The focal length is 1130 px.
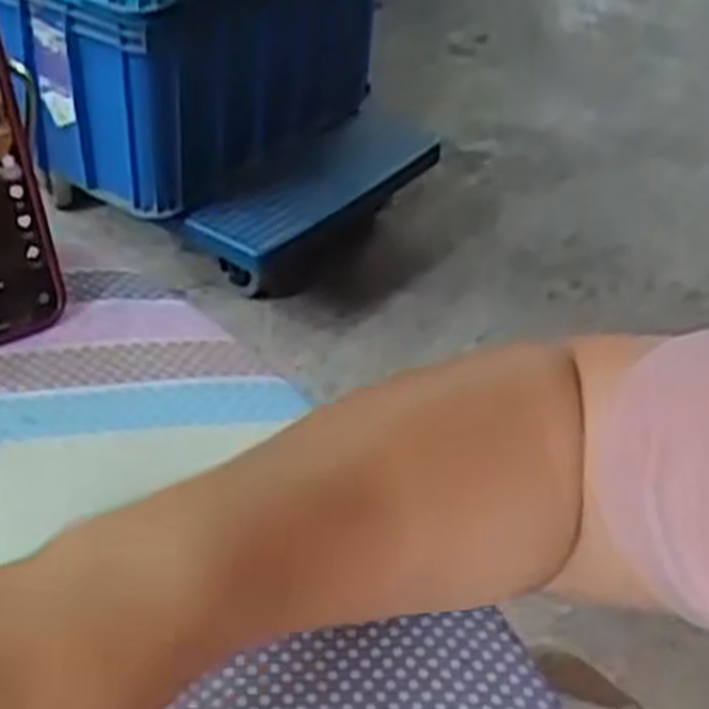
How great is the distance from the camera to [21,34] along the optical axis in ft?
5.760

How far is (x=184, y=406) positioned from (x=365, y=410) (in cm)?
10.8

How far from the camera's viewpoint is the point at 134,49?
1644 mm

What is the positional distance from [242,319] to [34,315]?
133.6 cm

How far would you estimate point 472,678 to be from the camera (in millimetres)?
330

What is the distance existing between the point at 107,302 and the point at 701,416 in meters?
0.248

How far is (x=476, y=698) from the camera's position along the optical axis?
1.064ft

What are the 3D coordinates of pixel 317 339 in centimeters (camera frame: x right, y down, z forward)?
(-6.0, -2.3, 181.5)

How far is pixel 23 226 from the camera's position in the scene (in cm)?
43.4

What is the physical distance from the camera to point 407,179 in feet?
6.685

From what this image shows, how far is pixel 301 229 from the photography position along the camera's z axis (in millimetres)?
1807

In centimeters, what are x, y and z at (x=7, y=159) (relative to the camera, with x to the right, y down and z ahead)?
(-13.2, -7.4, 42.8)

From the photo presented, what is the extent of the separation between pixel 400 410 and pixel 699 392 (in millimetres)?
84

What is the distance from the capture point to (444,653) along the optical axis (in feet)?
1.101

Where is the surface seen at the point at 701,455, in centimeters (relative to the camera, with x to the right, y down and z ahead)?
(9.4, 2.8, 31.4)

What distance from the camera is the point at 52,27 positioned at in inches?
66.72
